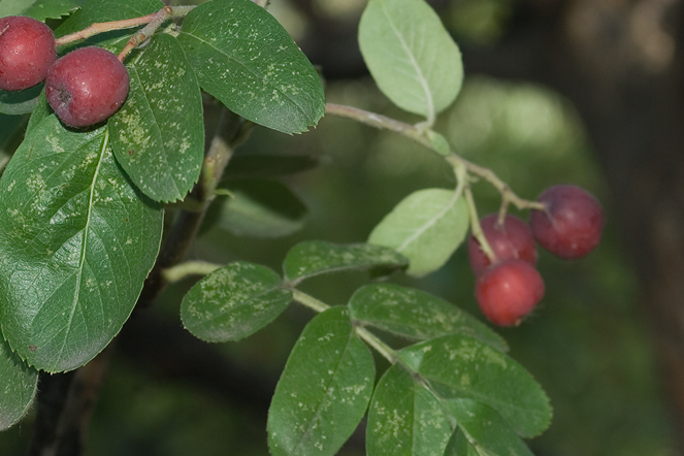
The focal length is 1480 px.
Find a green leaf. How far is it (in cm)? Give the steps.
Location: (68, 246)
Opposite edges: (60, 369), (74, 132)
Span in pixels = sqrt((74 - 60)^2 + (369 - 132)^2) = 237 px
True span ≈ 3.5 cm
Distance from the camera = focal length * true span / span in pixels = 1480 * 3.5 / 237 = 21.9 cm
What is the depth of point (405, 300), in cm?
25.5
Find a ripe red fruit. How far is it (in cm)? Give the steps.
Location: (87, 86)
Opposite edges: (52, 107), (122, 63)
Span in pixels = sqrt((122 - 52)^2 + (107 - 63)^2) = 83 px
True span ≈ 1.2 cm
Distance from the camera = focal length * true span / span in pixels = 1480 * 1.2 / 83 = 21.4 cm
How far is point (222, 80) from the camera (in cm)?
21.7
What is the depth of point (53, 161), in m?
0.22
